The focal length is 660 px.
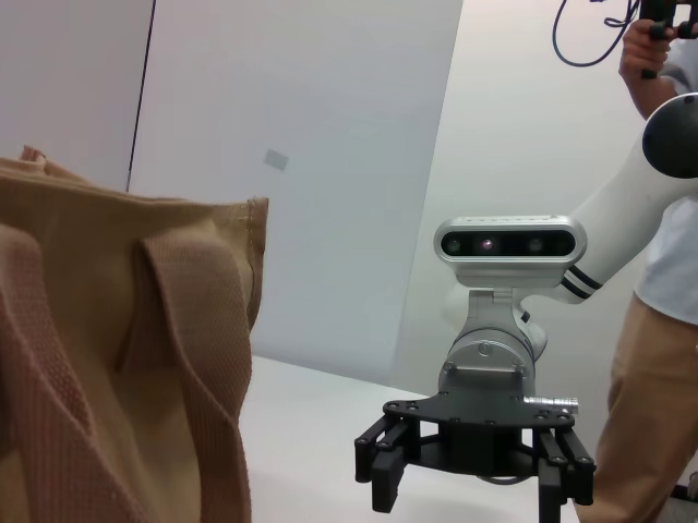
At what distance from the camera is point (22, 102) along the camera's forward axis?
0.652 meters

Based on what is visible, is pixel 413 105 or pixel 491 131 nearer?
pixel 413 105

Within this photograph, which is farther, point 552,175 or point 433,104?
point 552,175

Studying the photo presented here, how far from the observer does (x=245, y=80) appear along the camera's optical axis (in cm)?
82.0

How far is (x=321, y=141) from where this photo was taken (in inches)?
31.78

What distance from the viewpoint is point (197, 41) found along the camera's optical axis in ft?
2.714

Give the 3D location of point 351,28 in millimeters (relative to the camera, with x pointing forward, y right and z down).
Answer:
(785, 12, -278)

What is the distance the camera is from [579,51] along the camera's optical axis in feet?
5.561

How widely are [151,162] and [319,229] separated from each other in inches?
9.34

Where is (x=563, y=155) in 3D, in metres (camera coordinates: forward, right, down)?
(1.725, 0.571, -0.282)

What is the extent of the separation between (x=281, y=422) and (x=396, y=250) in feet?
0.857

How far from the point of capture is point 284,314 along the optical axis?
0.841m

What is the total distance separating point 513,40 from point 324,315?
118.9cm

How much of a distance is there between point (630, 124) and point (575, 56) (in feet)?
0.733

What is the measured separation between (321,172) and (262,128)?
9.3cm

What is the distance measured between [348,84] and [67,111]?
315 mm

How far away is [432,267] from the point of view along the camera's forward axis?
5.921ft

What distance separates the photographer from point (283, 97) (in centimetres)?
81.2

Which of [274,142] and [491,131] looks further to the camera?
[491,131]

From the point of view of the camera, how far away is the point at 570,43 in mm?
1696

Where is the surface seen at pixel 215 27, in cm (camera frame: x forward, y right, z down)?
(82.1, -15.5, -29.1)
